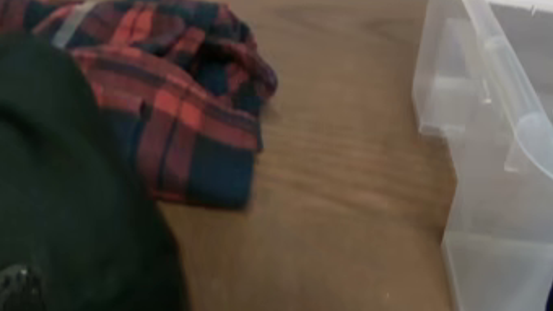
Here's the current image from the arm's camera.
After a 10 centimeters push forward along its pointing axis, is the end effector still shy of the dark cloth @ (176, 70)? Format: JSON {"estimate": true}
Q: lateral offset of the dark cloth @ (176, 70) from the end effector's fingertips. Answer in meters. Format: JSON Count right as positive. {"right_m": -0.065}
